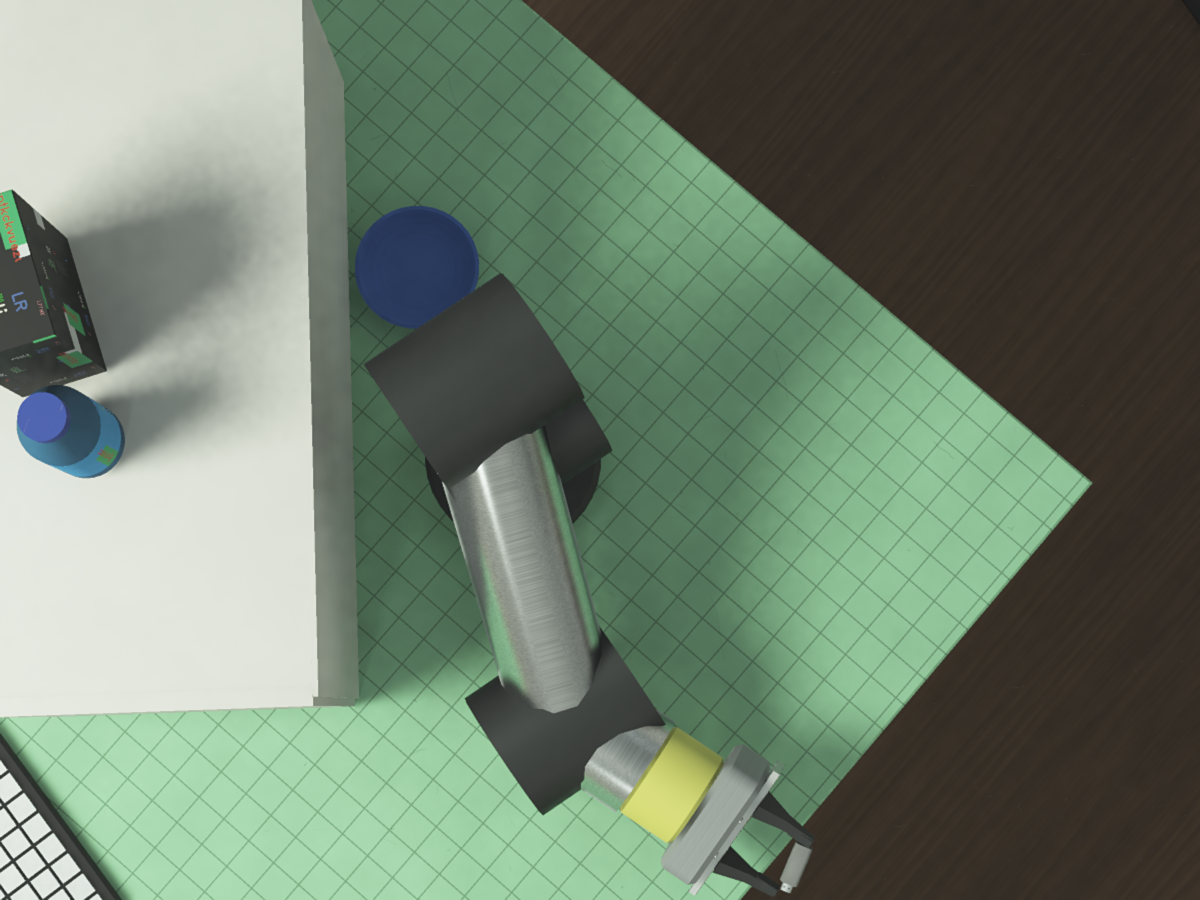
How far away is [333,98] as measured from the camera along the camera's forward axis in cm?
190.6

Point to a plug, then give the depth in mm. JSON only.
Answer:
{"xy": [795, 866], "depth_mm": 1844}

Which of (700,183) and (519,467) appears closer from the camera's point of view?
(519,467)

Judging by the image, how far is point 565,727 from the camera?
71.17 inches

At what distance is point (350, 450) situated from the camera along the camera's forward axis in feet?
6.38

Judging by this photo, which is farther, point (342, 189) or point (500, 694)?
point (342, 189)

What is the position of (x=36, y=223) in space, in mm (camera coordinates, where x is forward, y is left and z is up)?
(1577, 352, 141)

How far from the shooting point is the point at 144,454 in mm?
1672

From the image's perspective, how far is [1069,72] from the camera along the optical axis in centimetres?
292.9

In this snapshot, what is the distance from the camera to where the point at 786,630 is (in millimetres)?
1954

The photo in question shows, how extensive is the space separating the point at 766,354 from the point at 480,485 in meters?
0.35

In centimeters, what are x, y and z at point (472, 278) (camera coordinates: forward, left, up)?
(196.4, 9.9, 13.3)

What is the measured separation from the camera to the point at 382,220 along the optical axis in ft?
6.45

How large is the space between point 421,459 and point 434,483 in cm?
4.3

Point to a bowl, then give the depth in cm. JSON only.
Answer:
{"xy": [415, 265], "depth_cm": 197.8}

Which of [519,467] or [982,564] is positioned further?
[982,564]

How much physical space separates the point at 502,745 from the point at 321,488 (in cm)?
23.6

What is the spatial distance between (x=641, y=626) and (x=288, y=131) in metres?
0.50

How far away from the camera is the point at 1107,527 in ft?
9.43
